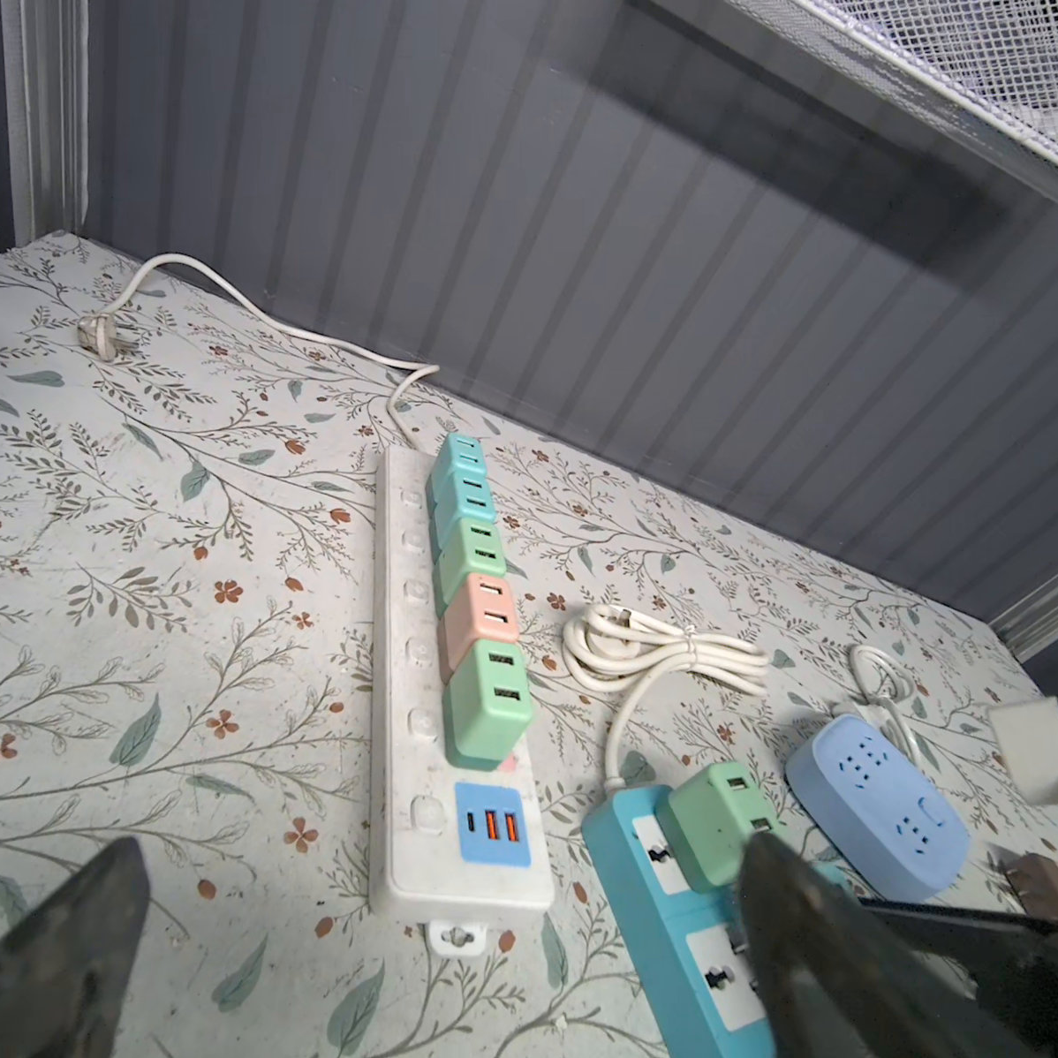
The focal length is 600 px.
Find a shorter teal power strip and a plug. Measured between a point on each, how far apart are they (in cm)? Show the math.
Shorter teal power strip: at (684, 936), depth: about 26.9 cm
Plug: at (714, 811), depth: about 27.8 cm
Difference across the image: about 5.2 cm
Depth difference = 27.8 - 26.9 = 0.9 cm
Total distance = sqrt(difference across the image^2 + depth difference^2) = sqrt(5.2^2 + 0.9^2) = 5.3 cm
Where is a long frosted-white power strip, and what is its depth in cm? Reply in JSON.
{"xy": [432, 888], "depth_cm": 24.2}
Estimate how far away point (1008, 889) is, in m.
0.413
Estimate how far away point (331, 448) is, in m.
0.481
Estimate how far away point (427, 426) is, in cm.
55.8
